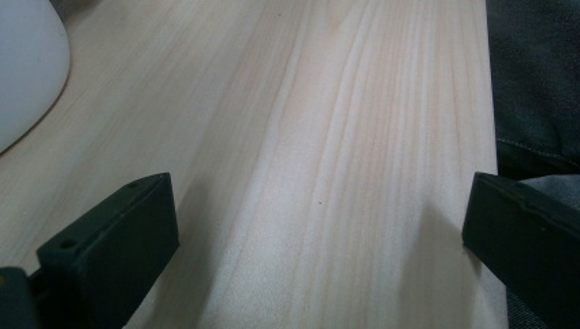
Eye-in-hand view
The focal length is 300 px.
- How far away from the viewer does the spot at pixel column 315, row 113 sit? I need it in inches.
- Its depth is about 4.7 inches.
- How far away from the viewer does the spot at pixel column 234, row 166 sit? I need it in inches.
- Its depth is about 4.3 inches.
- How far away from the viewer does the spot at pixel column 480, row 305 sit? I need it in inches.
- Its depth is about 3.5 inches.
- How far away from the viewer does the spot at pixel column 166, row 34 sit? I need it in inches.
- Its depth is about 5.5 inches.
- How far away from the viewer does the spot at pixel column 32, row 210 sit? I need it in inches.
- Its depth is about 3.9 inches.
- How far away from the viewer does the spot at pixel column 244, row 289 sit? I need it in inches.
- Its depth is about 3.5 inches.
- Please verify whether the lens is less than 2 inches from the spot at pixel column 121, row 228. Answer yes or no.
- No.
